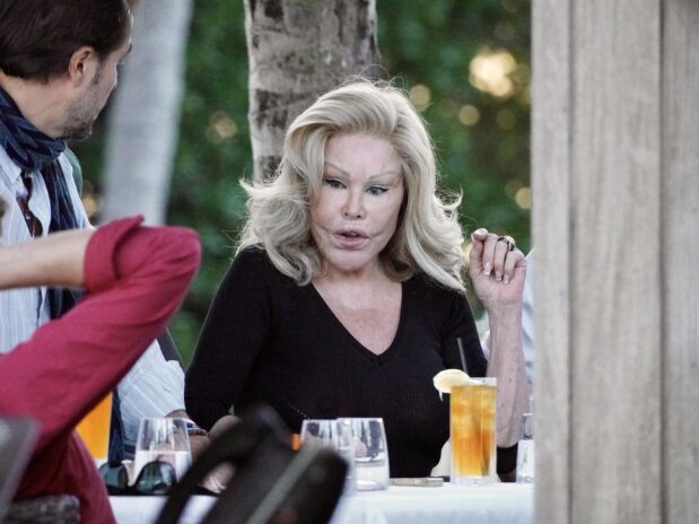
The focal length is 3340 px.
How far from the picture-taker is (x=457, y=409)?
715 cm

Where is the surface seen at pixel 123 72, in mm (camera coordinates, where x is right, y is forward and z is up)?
(-1866, 27571, 1562)

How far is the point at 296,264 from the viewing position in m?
8.44

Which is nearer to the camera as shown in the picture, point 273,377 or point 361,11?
point 273,377

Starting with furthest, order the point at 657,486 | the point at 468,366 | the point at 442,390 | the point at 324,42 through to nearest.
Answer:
the point at 324,42 > the point at 468,366 > the point at 442,390 > the point at 657,486

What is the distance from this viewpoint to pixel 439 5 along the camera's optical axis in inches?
1391

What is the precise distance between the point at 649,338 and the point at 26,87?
3.35m

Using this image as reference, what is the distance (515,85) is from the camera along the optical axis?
3619 cm

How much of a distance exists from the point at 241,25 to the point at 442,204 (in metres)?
25.0

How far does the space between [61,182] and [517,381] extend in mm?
1244

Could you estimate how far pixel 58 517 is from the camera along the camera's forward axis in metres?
5.15

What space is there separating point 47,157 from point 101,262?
302cm

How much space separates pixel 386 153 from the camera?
861 centimetres

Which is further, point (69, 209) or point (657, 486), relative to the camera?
point (69, 209)

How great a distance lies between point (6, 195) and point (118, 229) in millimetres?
2647

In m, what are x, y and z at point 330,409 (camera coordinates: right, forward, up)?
(-0.05, 8.14, -0.36)

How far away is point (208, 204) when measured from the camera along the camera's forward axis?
33.1 meters

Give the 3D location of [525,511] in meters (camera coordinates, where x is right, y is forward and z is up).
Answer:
(0.35, 6.56, -0.49)

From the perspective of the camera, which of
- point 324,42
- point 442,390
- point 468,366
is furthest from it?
point 324,42

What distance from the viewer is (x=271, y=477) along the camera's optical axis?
155 inches

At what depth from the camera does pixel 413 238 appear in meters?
8.74

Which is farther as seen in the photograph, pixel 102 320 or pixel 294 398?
pixel 294 398

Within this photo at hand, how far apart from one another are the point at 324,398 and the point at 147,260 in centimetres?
327
